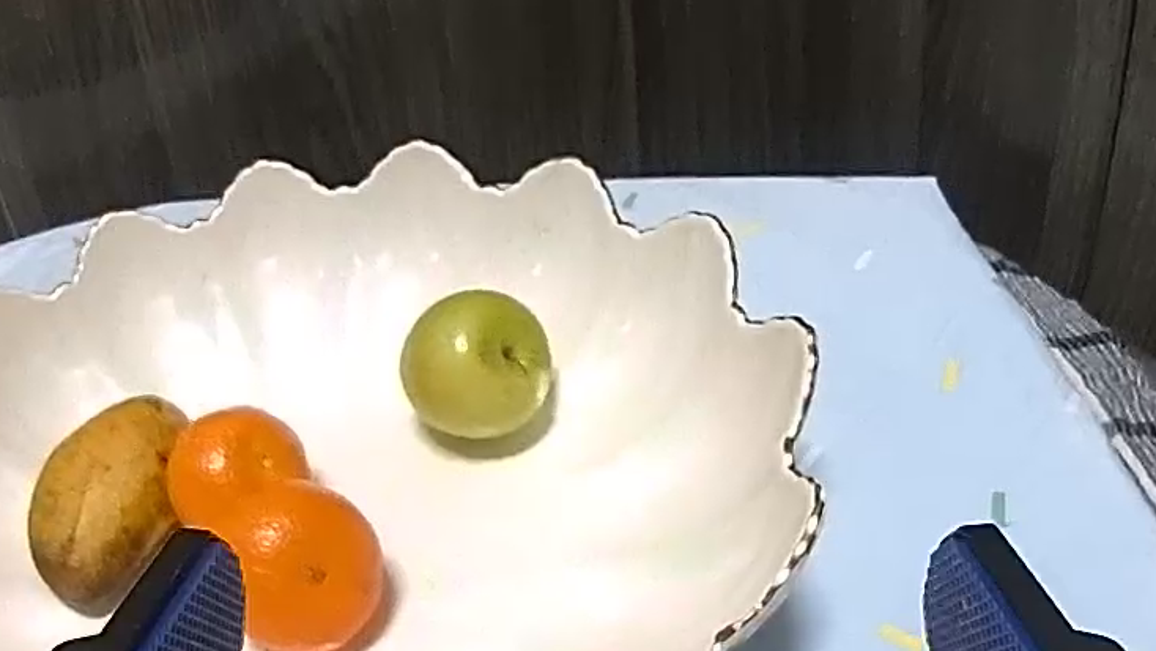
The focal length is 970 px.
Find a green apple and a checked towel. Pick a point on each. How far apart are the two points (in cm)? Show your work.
Green apple: at (479, 361), depth ≈ 29.0 cm
Checked towel: at (1118, 413), depth ≈ 30.7 cm
Offset in the image plane ≈ 22.4 cm
Depth offset = 30.7 − 29.0 = 1.7 cm
Straight-line distance = √(offset in the image plane² + depth offset²) = √(22.4² + 1.7²) = 22.5 cm
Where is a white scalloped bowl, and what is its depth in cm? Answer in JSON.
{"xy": [662, 536], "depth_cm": 26.7}
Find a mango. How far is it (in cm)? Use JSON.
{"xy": [95, 498], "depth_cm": 26.2}
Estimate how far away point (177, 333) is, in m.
0.343
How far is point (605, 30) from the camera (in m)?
0.682
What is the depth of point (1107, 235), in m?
0.393
